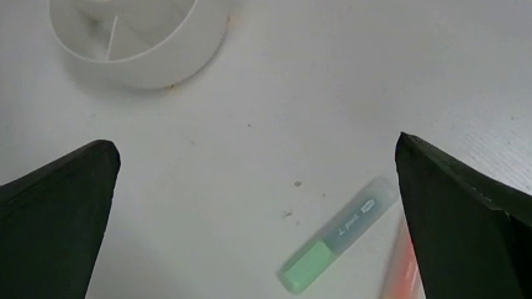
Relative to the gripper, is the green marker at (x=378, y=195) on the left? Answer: No
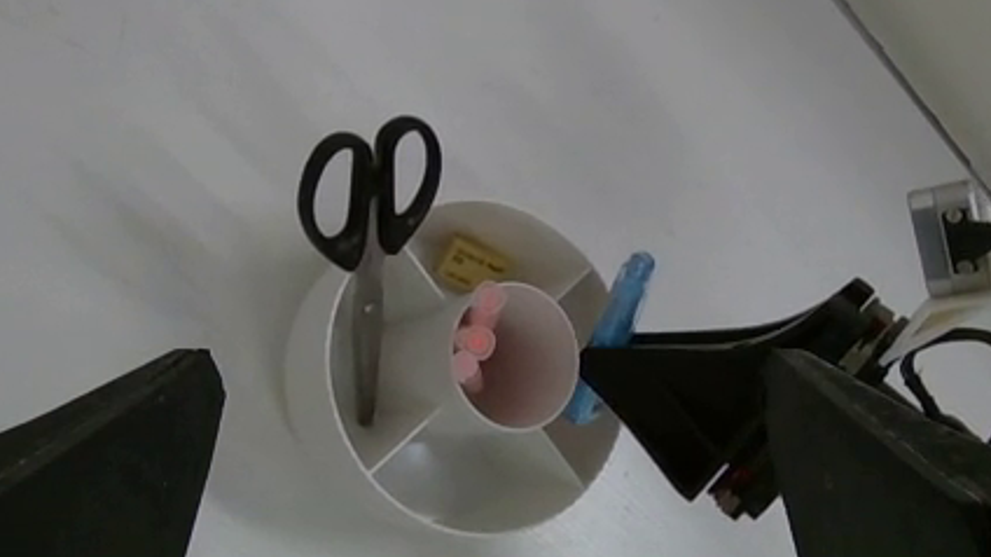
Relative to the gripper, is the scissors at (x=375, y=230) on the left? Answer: Yes
